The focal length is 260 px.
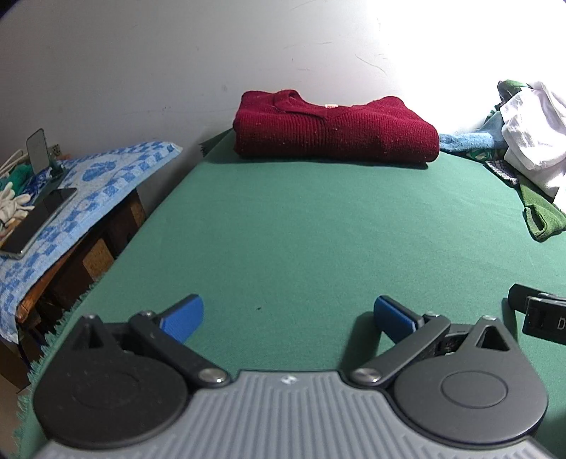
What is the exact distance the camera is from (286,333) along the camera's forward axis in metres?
0.151

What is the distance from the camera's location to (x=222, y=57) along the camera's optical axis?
436 millimetres

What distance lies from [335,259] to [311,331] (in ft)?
0.219

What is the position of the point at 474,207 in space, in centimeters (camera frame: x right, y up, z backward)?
(22.2, 3.4, -26.2)

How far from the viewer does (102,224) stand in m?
0.382

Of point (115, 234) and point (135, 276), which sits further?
point (115, 234)

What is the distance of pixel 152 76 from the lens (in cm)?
45.4

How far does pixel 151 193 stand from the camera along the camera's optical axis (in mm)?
637

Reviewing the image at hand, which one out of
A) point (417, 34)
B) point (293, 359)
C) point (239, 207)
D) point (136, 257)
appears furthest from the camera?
point (417, 34)

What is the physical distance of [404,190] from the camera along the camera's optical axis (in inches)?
11.31

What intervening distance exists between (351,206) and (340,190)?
0.104 feet

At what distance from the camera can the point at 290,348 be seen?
0.469ft

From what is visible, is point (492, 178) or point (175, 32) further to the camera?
point (175, 32)

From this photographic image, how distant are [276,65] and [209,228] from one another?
0.398m

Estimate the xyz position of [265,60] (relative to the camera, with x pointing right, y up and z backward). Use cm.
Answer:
(-5.2, 34.9, -44.0)

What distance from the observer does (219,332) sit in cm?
15.1

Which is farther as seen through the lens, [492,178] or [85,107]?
[85,107]

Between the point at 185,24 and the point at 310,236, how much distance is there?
529 millimetres

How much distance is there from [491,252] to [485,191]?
0.148m

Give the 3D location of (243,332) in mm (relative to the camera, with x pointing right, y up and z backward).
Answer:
(-29, -60, -151)

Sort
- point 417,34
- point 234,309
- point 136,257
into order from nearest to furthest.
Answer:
point 234,309 → point 136,257 → point 417,34

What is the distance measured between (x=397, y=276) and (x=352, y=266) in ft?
0.118

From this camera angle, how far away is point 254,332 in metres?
0.152
